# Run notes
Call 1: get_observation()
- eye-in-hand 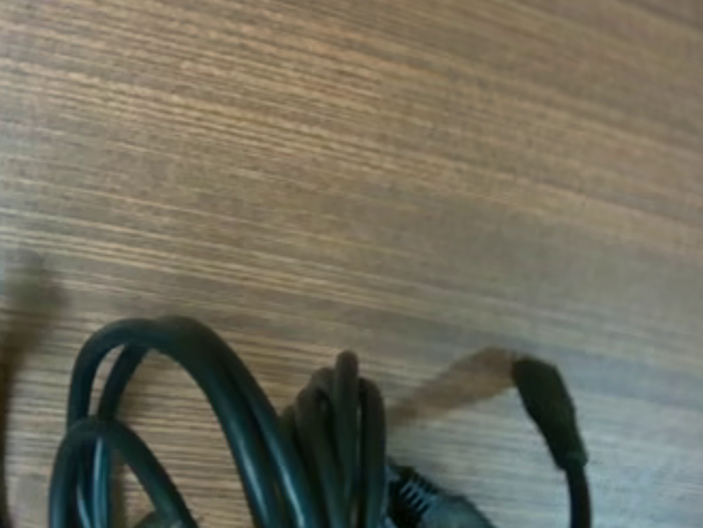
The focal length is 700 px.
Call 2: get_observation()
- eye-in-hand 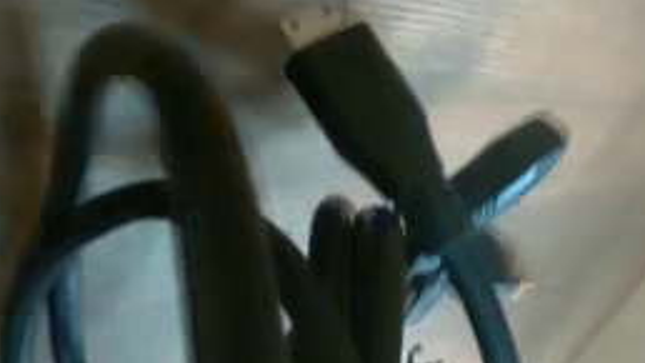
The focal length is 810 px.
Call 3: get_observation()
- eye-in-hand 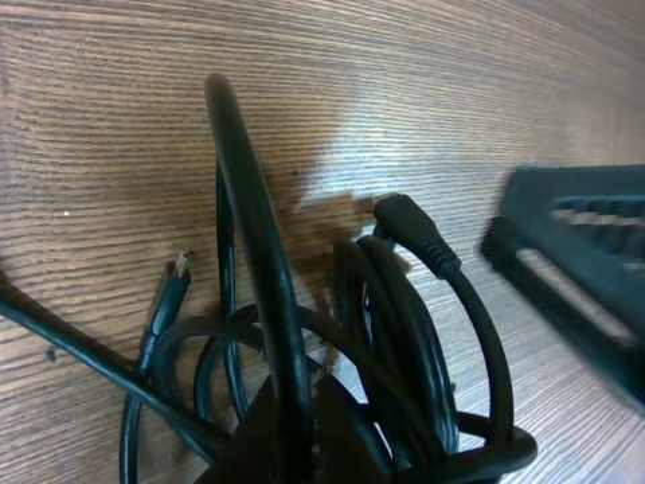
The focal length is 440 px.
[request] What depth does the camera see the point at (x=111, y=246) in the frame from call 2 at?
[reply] ~5.9 inches
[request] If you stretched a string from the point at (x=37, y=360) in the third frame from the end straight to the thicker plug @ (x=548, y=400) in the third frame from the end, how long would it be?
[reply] ~6.2 inches
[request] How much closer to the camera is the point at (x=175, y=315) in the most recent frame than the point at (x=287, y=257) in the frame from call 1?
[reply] 2.4 inches
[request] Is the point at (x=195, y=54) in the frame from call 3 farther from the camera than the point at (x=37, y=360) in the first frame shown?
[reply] no
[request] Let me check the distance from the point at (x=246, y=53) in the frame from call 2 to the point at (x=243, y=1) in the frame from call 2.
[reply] ~0.5 inches
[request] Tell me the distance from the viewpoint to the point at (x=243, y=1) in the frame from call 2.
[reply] ~5.1 inches
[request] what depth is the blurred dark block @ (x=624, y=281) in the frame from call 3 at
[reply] ~4.4 inches
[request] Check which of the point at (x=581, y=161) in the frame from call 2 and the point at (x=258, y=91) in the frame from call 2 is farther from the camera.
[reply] the point at (x=581, y=161) in the frame from call 2
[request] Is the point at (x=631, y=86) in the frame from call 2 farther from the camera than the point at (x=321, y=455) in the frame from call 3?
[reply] yes
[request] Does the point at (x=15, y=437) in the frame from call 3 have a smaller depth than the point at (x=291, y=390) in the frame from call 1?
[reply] yes
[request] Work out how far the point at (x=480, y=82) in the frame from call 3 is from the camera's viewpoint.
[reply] ~10.0 inches
